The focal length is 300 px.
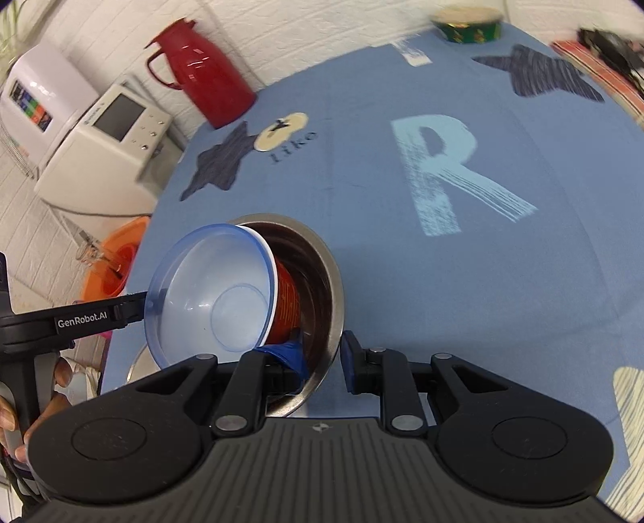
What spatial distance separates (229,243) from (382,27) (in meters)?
0.694

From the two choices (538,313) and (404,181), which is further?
(404,181)

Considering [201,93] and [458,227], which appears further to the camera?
[201,93]

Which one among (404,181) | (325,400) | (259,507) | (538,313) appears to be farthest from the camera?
(404,181)

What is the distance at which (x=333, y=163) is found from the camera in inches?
15.16

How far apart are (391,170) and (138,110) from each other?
2.398 ft

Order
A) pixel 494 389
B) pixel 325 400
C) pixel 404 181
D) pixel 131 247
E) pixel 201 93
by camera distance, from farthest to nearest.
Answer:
pixel 131 247 → pixel 201 93 → pixel 404 181 → pixel 325 400 → pixel 494 389

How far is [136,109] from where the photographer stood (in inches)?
24.83

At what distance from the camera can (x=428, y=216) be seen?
0.282m

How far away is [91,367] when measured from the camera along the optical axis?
0.716 meters

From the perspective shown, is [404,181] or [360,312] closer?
[360,312]

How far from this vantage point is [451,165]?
11.82 inches

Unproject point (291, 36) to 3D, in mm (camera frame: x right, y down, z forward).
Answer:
(-74, -545, 571)

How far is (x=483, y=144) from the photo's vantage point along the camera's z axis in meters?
0.295

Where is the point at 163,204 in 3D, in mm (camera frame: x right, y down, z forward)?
(-343, -125, 576)

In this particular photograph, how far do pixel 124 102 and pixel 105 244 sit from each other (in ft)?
1.566

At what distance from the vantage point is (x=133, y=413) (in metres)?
0.052

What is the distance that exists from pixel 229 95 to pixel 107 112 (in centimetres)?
34.1

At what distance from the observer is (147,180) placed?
2.297ft

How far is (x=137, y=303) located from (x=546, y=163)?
0.388 metres

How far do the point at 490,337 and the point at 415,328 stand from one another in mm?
63

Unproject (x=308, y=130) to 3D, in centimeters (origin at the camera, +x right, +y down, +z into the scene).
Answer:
(-2.3, -21.6, 46.0)

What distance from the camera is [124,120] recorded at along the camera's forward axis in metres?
0.596
